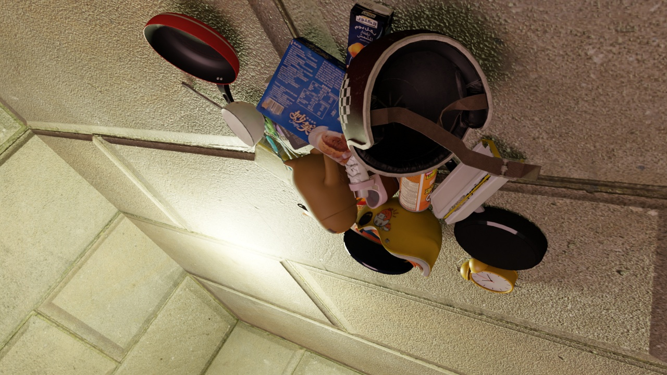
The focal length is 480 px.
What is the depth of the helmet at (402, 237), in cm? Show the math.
Opposite edges: (359, 209), (437, 258)
Real size across the line of sight ~ 22.1 cm
Apparent size = sqrt((437 - 359)**2 + (258 - 209)**2) = 92 px
Depth = focal length * real size / apparent size = 480 * 22.1 / 92 = 115.3 cm
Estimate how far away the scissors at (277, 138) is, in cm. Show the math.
Opposite edges: (264, 115), (298, 156)
Real size across the line of sight ~ 13.1 cm
Apparent size = sqrt((298 - 264)**2 + (156 - 115)**2) = 53 px
Depth = focal length * real size / apparent size = 480 * 13.1 / 53 = 118.6 cm
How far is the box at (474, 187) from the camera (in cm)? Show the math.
Opposite edges: (498, 152), (435, 216)
Real size across the line of sight ~ 17.7 cm
Apparent size = sqrt((498 - 435)**2 + (216 - 152)**2) = 90 px
Depth = focal length * real size / apparent size = 480 * 17.7 / 90 = 94.4 cm
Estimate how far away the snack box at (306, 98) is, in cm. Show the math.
Opposite edges: (332, 56), (291, 133)
Real size across the line of sight ~ 16.6 cm
Apparent size = sqrt((332 - 291)**2 + (133 - 56)**2) = 87 px
Depth = focal length * real size / apparent size = 480 * 16.6 / 87 = 91.6 cm
